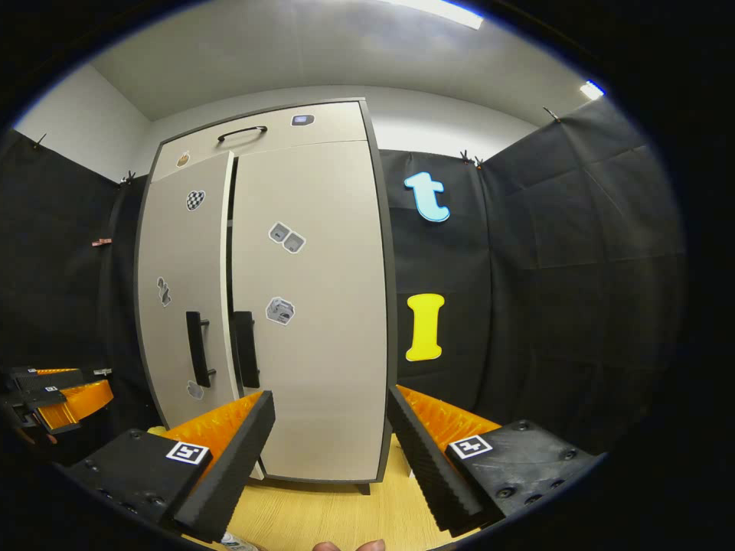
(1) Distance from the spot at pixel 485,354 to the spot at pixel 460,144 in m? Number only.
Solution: 1.281
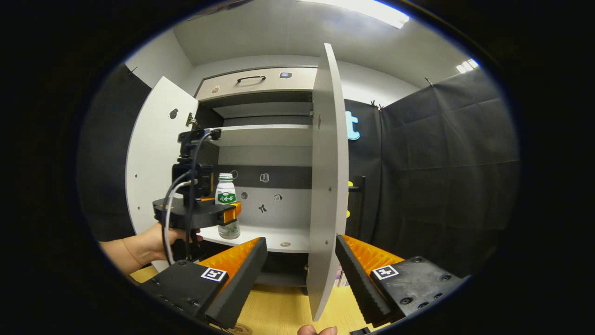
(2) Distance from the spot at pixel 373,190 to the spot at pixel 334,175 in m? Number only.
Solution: 0.955
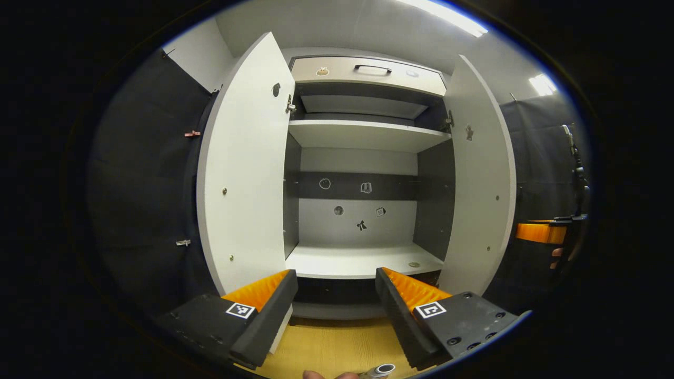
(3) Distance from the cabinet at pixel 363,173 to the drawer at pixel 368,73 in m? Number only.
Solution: 0.421
